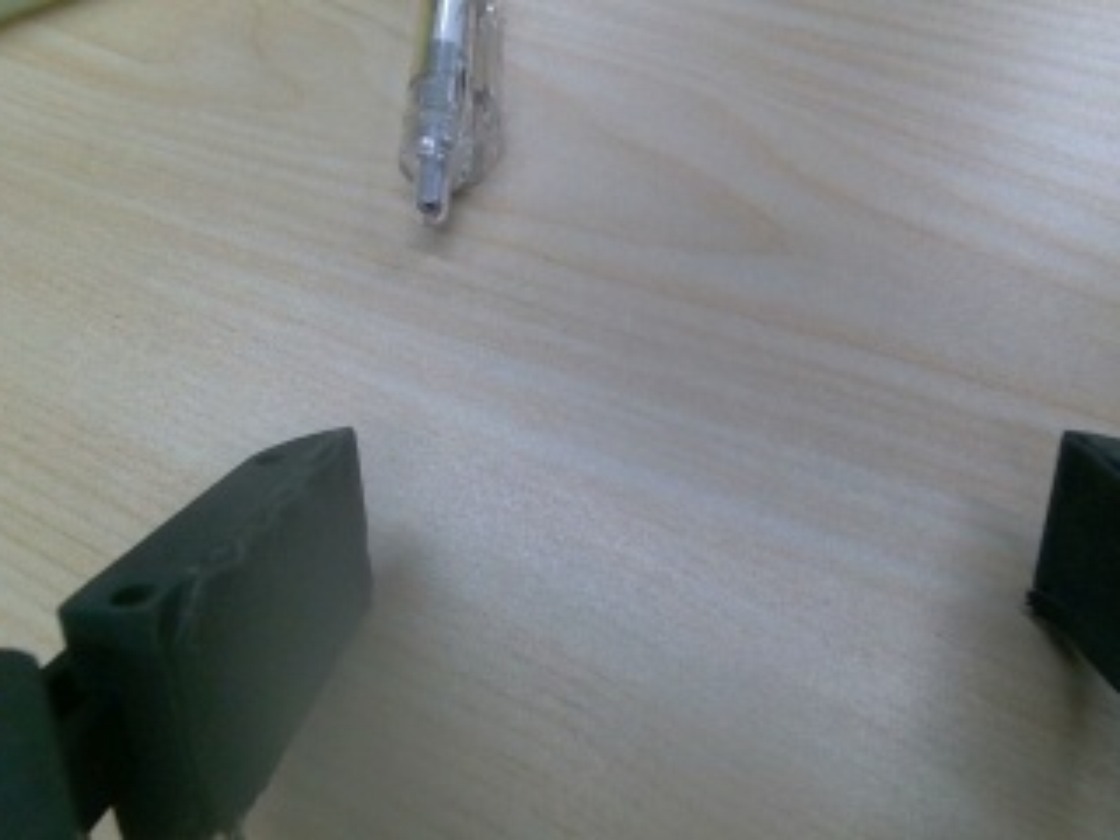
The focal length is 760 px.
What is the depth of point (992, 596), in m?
0.101
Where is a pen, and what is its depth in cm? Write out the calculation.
Position in the image: (453, 110)
Edge pixels: (407, 112), (498, 112)
Apparent size = 498 - 407 = 91 px
Actual size ≈ 1.6 cm
Depth = focal length × actual size / apparent size = 760 × 1.6 / 91 = 13.4 cm
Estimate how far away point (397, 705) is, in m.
0.095
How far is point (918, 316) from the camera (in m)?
0.122
